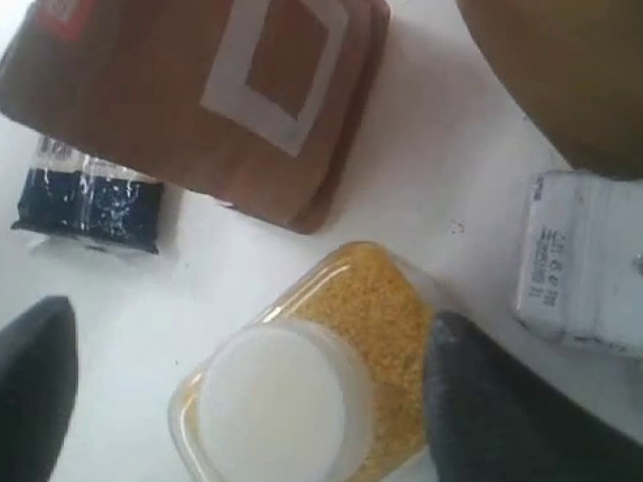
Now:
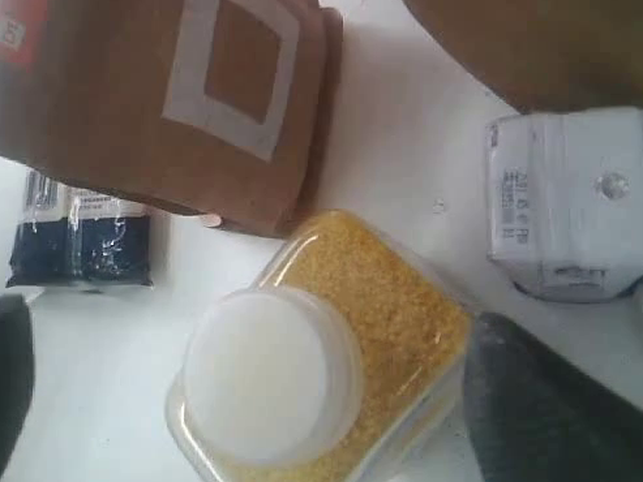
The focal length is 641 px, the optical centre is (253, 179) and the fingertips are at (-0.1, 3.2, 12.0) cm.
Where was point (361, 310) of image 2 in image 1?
[380, 352]
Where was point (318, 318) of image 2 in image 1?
[342, 368]
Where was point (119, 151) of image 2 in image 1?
[151, 136]
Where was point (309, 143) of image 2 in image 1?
[337, 139]
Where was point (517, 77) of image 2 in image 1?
[571, 124]
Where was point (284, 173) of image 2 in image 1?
[308, 169]
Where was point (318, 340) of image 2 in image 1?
[340, 393]
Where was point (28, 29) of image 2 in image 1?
[80, 2]
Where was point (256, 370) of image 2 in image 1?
[272, 410]
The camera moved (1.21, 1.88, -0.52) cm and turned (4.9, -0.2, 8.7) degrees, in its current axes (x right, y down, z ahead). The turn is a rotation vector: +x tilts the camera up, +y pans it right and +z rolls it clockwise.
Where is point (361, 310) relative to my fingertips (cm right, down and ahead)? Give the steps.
In image 1: (380, 352)
Lens distortion: small
With the camera's turn undone = (380, 352) rotated by (-4.9, 0.2, -8.7) degrees = (415, 390)
Parallax in y = 390 - 310 = 80 px
Pixels from centre = 390 - 179 = 211 px
Depth = (focal length * move down - pixels from centre * move ahead) / parallax = (641 * 1.88 - 211 * (-0.52)) / 80 = (1205.08 - (-109.72)) / 80 = 1314.8 / 80 = 16.4 cm
Right of the camera = (x - centre x) * depth / focal length = (361 - 253) * 16.4 / 641 = 2.8 cm
Down from the camera = (y - centre y) * depth / focal length = (310 - 179) * 16.4 / 641 = 3.4 cm
Offset = (right, down, depth) - fingertips = (2.8, 3.4, 16.4) - (-0.1, 3.2, 12.0) = (2.9, 0.2, 4.4) cm
Between the fingers? no
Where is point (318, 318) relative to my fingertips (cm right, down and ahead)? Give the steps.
In image 1: (342, 368)
Lens distortion: small
With the camera's turn undone = (342, 368) rotated by (-4.9, 0.2, -8.7) degrees = (379, 413)
Parallax in y = 413 - 318 = 95 px
Pixels from centre = 413 - 179 = 234 px
Depth = (focal length * move down - pixels from centre * move ahead) / parallax = (641 * 1.88 - 234 * (-0.52)) / 95 = (1205.08 - (-121.68)) / 95 = 1326.76 / 95 = 14.0 cm
Right of the camera = (x - centre x) * depth / focal length = (318 - 253) * 14.0 / 641 = 1.4 cm
Down from the camera = (y - centre y) * depth / focal length = (318 - 179) * 14.0 / 641 = 3.0 cm
Offset = (right, down, depth) - fingertips = (1.4, 3.0, 14.0) - (-0.1, 3.2, 12.0) = (1.5, -0.2, 2.0) cm
Between the fingers? no
